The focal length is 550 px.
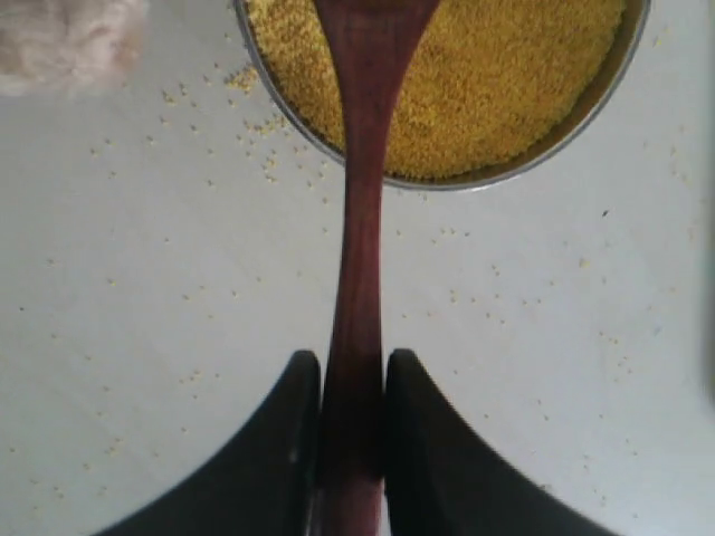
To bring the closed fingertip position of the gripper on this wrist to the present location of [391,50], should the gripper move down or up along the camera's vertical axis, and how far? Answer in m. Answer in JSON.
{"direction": "up", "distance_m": 0.069}

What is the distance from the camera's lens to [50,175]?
238mm

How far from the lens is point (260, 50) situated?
7.27 inches

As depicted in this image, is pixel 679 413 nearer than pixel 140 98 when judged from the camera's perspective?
No

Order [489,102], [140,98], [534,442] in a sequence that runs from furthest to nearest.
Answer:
1. [534,442]
2. [140,98]
3. [489,102]

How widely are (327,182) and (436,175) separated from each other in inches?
2.57

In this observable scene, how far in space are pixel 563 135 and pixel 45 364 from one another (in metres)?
0.246

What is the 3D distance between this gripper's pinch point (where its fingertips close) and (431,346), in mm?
172

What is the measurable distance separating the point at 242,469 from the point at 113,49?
120 mm

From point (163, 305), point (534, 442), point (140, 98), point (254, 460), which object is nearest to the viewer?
point (254, 460)

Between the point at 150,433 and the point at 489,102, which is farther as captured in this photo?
the point at 150,433

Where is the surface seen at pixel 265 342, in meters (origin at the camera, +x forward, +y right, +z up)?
(0.272, -0.044, -0.048)

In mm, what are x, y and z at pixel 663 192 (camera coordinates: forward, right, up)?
(282, 156, 26)

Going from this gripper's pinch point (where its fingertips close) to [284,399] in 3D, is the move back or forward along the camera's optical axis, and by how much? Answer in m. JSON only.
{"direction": "back", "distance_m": 0.027}

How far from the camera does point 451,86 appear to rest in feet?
0.672

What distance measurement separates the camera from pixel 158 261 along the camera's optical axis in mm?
254

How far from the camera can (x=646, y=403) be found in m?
0.315

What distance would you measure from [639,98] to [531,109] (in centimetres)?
9.4

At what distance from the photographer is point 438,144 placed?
0.665ft

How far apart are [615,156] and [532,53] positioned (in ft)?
0.312

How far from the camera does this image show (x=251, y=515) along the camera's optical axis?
0.062 meters

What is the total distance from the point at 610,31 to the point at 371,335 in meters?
0.162

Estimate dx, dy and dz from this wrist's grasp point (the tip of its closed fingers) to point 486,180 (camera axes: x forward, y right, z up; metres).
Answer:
(0.078, 0.048, 0.055)

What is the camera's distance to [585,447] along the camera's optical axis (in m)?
0.316

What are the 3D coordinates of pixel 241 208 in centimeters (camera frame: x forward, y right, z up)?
(25.3, -5.2, 1.7)

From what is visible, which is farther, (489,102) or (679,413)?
(679,413)

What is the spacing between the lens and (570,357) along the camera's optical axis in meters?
0.300
